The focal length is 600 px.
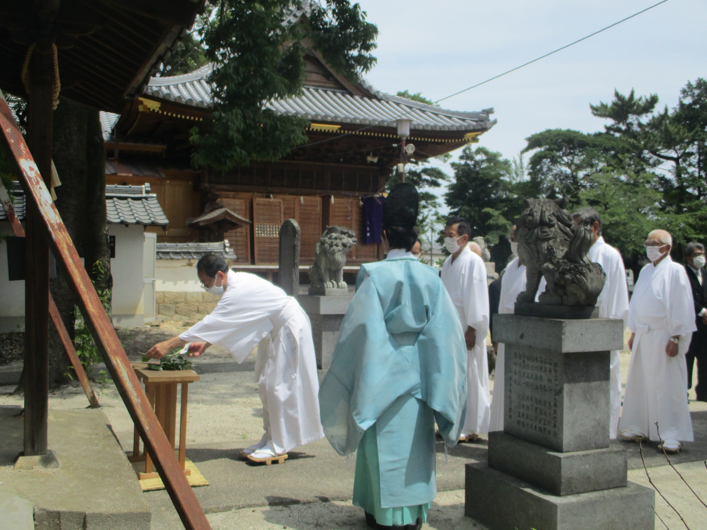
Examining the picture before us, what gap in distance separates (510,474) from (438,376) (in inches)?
34.6

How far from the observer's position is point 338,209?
56.2 feet

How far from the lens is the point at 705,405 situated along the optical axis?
269 inches

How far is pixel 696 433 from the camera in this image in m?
5.59

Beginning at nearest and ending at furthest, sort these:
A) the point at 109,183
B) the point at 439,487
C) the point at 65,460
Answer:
the point at 65,460 < the point at 439,487 < the point at 109,183

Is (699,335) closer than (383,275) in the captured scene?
No

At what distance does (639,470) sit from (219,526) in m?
3.13

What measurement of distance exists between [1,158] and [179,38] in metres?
4.52

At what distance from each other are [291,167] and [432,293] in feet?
45.5

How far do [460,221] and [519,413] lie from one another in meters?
2.35

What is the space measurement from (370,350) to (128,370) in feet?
4.08

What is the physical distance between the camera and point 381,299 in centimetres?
308

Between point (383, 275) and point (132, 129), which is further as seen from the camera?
point (132, 129)

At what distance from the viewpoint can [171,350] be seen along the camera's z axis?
159 inches

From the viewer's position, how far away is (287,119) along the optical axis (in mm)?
8188

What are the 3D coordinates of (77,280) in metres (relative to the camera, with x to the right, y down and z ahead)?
(-0.98, 0.05, 2.13)

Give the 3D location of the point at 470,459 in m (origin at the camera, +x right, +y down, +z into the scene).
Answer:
(0.91, 1.52, 4.68)

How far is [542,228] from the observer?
359cm

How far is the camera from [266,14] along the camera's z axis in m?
7.39

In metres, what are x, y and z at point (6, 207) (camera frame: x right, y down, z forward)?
(-2.35, -0.39, 4.07)

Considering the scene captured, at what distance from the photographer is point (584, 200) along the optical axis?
22297 millimetres

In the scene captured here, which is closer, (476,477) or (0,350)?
(476,477)

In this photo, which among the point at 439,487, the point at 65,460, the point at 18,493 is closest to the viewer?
the point at 18,493
